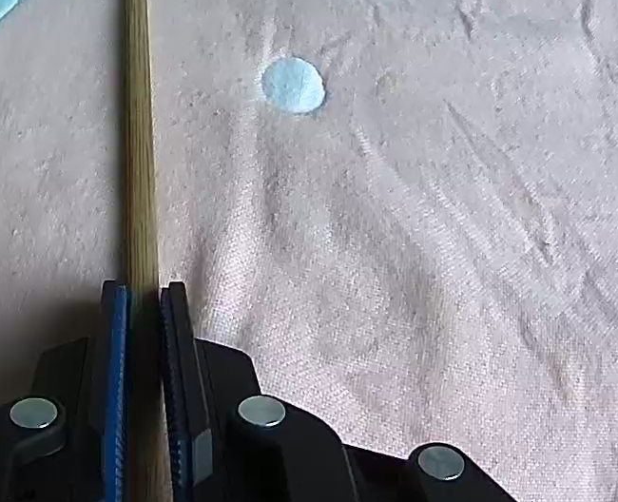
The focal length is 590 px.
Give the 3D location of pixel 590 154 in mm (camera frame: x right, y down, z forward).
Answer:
(88, -24, 163)

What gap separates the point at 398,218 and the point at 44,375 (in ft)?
0.300

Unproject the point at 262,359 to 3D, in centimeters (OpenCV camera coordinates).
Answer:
(-0.9, 2.3, 12.6)

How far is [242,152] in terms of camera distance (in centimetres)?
15.2

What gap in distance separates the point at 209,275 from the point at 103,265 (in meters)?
0.026

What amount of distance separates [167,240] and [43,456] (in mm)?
73

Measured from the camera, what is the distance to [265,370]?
0.124 metres

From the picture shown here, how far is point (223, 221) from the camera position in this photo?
5.58 inches

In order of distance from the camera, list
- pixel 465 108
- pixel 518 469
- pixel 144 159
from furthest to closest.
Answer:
pixel 465 108 → pixel 144 159 → pixel 518 469

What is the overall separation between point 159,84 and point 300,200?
0.057 meters

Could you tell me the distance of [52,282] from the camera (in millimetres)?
129

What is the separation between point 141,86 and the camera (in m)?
0.159

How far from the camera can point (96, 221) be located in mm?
139

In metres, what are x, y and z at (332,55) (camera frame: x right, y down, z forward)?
(0.009, -0.059, 0.173)

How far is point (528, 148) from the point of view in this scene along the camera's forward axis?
16.2 centimetres

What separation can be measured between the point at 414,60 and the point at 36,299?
129mm

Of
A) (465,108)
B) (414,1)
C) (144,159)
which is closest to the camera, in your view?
(144,159)

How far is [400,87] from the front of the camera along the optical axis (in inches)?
6.64

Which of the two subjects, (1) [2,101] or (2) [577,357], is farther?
(1) [2,101]

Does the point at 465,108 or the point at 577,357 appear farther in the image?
the point at 465,108

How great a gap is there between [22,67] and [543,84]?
6.68 inches

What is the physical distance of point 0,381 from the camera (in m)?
0.116

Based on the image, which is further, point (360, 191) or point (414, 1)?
point (414, 1)
